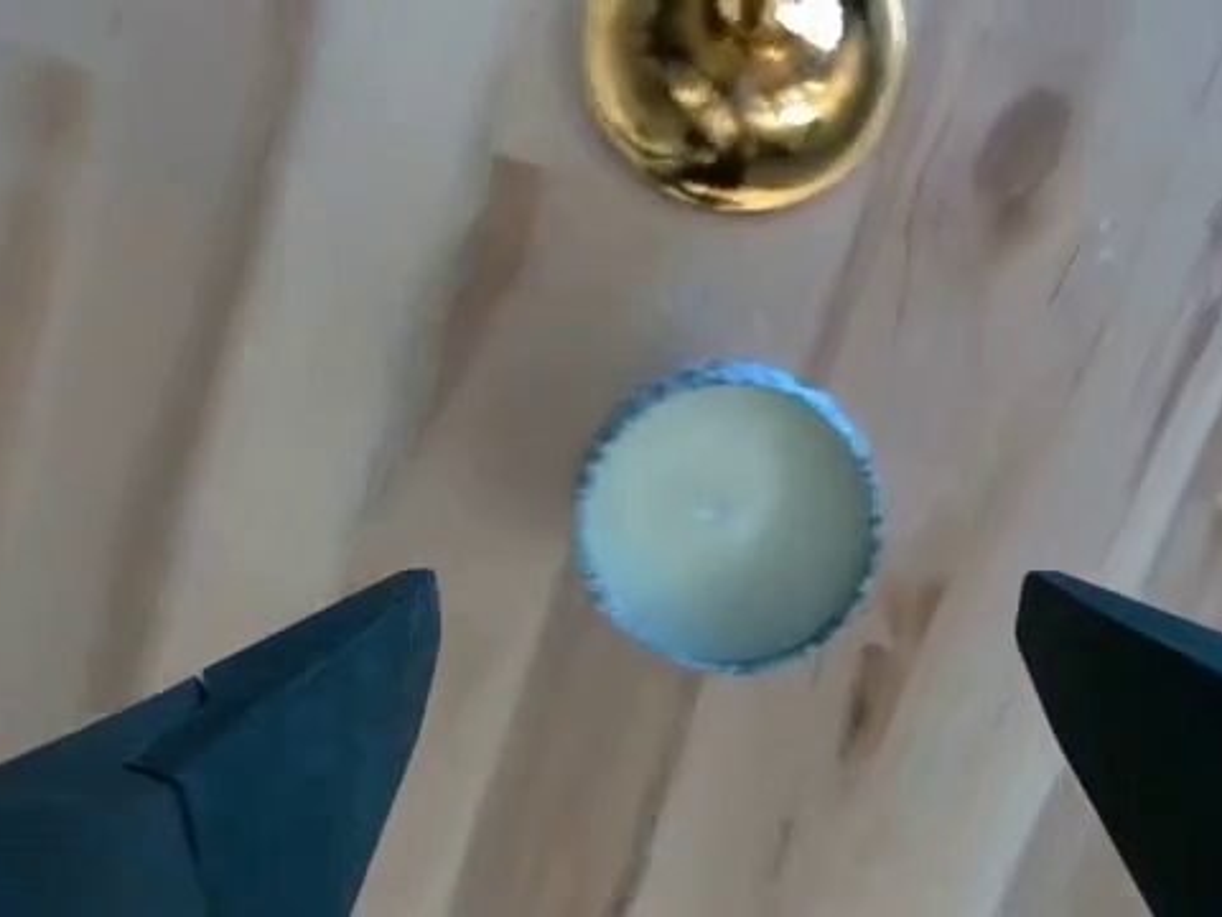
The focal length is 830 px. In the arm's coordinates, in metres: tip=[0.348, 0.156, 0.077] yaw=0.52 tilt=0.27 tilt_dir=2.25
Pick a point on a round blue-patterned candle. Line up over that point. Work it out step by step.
Round blue-patterned candle: pixel (729, 485)
Going straight down, the gripper lands at: (733, 525)
Error right in the image ~ -0.001 m
Error up in the image ~ 0.009 m
Image right, in the arm's axes = (cos(yaw), sin(yaw)) = (cos(0.52), sin(0.52)) = (0.868, 0.497)
Image up, in the arm's axes = (-sin(yaw), cos(yaw)) = (-0.497, 0.868)
Move = error right * image right + error up * image up = -0.001 * (0.868, 0.497) + 0.009 * (-0.497, 0.868) = (-0.005, 0.007) m
Goal = tip + move = (0.348, 0.156) + (-0.005, 0.007) = (0.343, 0.163) m
Length of the move = sqrt((-0.005)**2 + 0.007**2) = 0.009 m
Lined up before moving (within 0.02 m)? 0.009 < 0.02, so yes
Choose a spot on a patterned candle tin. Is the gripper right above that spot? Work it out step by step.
Patterned candle tin: pixel (716, 373)
Going straight down, the gripper lands at: (733, 525)
Error right in the image ~ -0.004 m
Error up in the image ~ 0.031 m
Image right, in the arm's axes = (cos(yaw), sin(yaw)) = (cos(0.52), sin(0.52)) = (0.868, 0.497)
Image up, in the arm's axes = (-sin(yaw), cos(yaw)) = (-0.497, 0.868)
Move = error right * image right + error up * image up = -0.004 * (0.868, 0.497) + 0.031 * (-0.497, 0.868) = (-0.019, 0.025) m
Goal = tip + move = (0.348, 0.156) + (-0.019, 0.025) = (0.329, 0.181) m
Length of the move = sqrt((-0.019)**2 + 0.025**2) = 0.031 m
Lined up (within 0.02 m)? 0.031 >= 0.02, so no
